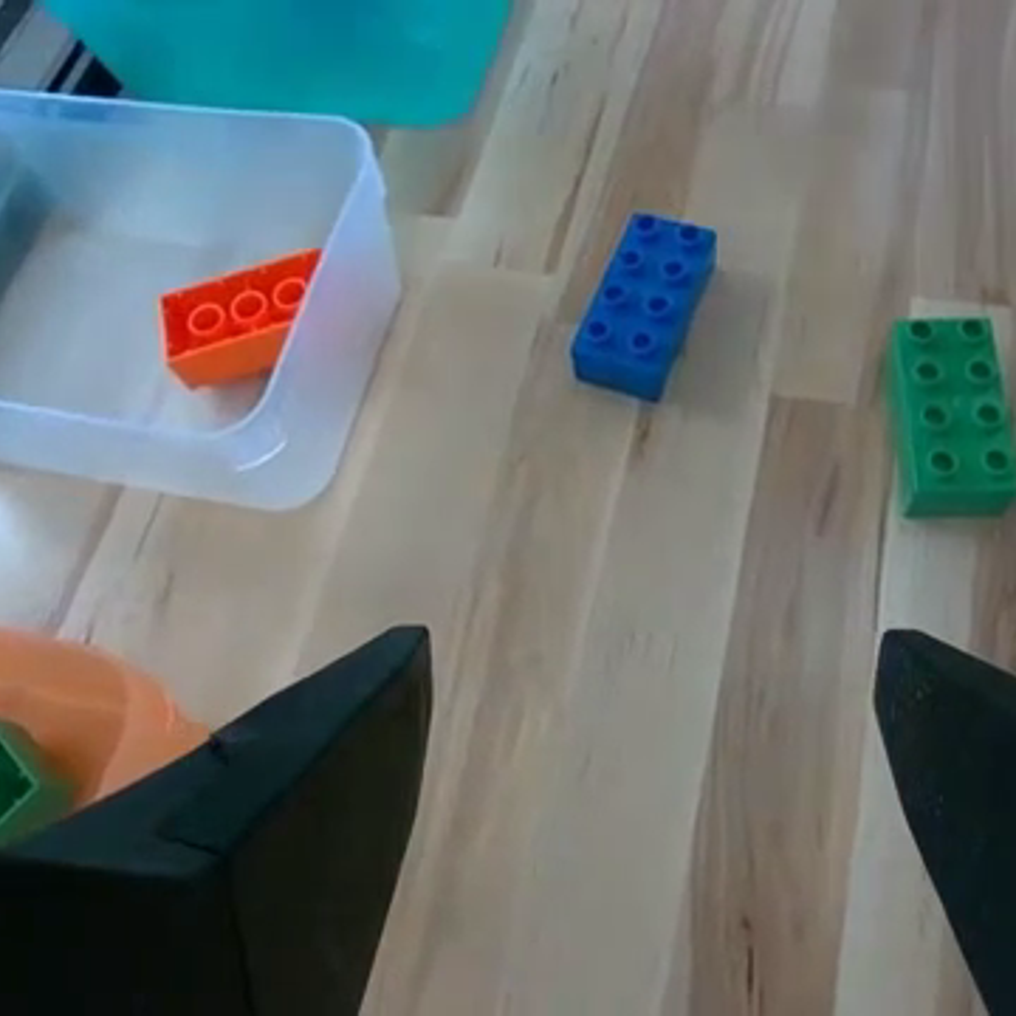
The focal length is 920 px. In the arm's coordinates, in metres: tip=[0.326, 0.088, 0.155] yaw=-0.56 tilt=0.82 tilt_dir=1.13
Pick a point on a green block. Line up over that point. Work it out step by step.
Green block: pixel (955, 421)
Spot straight below the gripper: (700, 848)
Gap right in the image ~ 0.085 m
Gap up in the image ~ 0.121 m
Image right, in the arm's axes = (cos(yaw), sin(yaw)) = (cos(-0.56), sin(-0.56)) = (0.847, -0.531)
Image up, in the arm's axes = (-sin(yaw), cos(yaw)) = (0.531, 0.847)
Move = gap right * image right + gap up * image up = 0.085 * (0.847, -0.531) + 0.121 * (0.531, 0.847) = (0.136, 0.057) m
Target = tip + move = (0.326, 0.088) + (0.136, 0.057) = (0.462, 0.145) m
Length of the move = sqrt(0.136**2 + 0.057**2) = 0.147 m
Lined up already (within 0.02 m)? 0.147 >= 0.02, so no
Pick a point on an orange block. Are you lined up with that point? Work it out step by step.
Orange block: pixel (227, 314)
Spot straight below the gripper: (700, 848)
Gap right in the image ~ -0.159 m
Gap up in the image ~ 0.182 m
Image right, in the arm's axes = (cos(yaw), sin(yaw)) = (cos(-0.56), sin(-0.56)) = (0.847, -0.531)
Image up, in the arm's axes = (-sin(yaw), cos(yaw)) = (0.531, 0.847)
Move = gap right * image right + gap up * image up = -0.159 * (0.847, -0.531) + 0.182 * (0.531, 0.847) = (-0.038, 0.239) m
Target = tip + move = (0.326, 0.088) + (-0.038, 0.239) = (0.288, 0.327) m
Length of the move = sqrt((-0.038)**2 + 0.239**2) = 0.242 m
Lined up (within 0.02 m)? 0.242 >= 0.02, so no
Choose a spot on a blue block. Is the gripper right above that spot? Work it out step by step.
Blue block: pixel (658, 269)
Spot straight below the gripper: (700, 848)
Gap right in the image ~ -0.003 m
Gap up in the image ~ 0.187 m
Image right, in the arm's axes = (cos(yaw), sin(yaw)) = (cos(-0.56), sin(-0.56)) = (0.847, -0.531)
Image up, in the arm's axes = (-sin(yaw), cos(yaw)) = (0.531, 0.847)
Move = gap right * image right + gap up * image up = -0.003 * (0.847, -0.531) + 0.187 * (0.531, 0.847) = (0.097, 0.160) m
Target = tip + move = (0.326, 0.088) + (0.097, 0.160) = (0.423, 0.248) m
Length of the move = sqrt(0.097**2 + 0.160**2) = 0.187 m
Lined up (within 0.02 m)? 0.187 >= 0.02, so no
